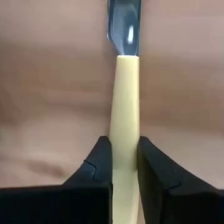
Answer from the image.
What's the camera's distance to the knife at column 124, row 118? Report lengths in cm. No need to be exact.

10 centimeters

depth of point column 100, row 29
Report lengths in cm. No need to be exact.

10 centimeters

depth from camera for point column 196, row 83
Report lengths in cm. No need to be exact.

10 centimeters

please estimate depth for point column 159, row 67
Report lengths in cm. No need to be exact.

10 centimeters

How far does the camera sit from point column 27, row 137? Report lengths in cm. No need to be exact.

13 centimeters

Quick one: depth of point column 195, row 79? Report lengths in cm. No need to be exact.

10 centimeters

